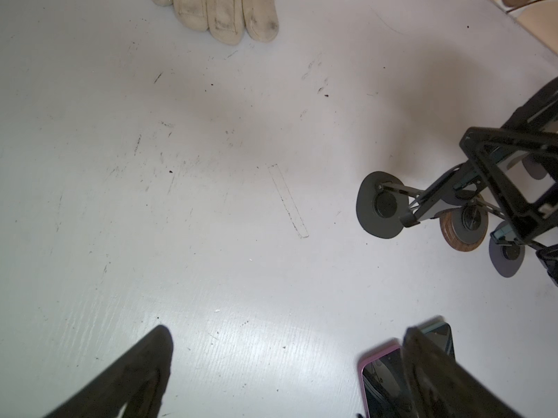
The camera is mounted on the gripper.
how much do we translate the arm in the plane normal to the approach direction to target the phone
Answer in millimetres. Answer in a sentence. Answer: Shift 128 millimetres right and 246 millimetres down.
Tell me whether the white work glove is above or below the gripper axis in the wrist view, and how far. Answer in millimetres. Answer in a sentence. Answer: It's 144 millimetres up.
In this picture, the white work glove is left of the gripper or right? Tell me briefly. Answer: My answer: left.
